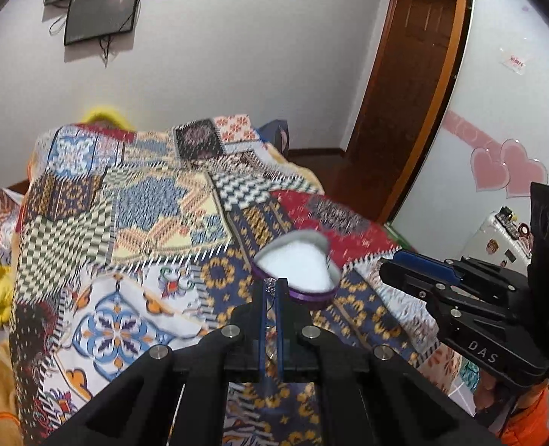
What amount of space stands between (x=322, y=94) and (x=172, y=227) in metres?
1.809

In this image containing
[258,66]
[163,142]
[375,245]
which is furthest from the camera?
[258,66]

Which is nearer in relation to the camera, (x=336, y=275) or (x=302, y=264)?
(x=336, y=275)

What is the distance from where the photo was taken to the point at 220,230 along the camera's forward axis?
0.319 meters

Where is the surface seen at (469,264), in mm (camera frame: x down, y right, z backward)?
(33, 161, -140)

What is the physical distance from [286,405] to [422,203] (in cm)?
121.3

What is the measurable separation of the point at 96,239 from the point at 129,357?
19.3 cm

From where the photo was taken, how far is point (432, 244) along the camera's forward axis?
3.348 ft

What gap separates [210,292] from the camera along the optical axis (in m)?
0.244

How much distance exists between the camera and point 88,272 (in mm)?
198

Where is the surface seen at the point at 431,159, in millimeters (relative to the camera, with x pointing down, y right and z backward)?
(-323, 795, -955)

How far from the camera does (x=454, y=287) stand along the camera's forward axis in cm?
11.1

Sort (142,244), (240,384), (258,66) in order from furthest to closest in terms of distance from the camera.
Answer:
(258,66)
(142,244)
(240,384)

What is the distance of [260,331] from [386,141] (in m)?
2.012

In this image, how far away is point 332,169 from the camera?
1.999 meters

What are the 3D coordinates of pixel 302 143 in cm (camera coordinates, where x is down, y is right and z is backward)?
(-68.6, 24.1, -192.4)

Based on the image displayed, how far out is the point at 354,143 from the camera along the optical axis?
203.1 centimetres

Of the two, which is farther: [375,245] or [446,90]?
[446,90]

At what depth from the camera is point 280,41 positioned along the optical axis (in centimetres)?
119.9

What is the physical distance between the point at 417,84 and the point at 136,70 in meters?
1.895

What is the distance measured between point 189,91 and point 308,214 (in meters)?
1.239

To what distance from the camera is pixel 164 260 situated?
262 mm
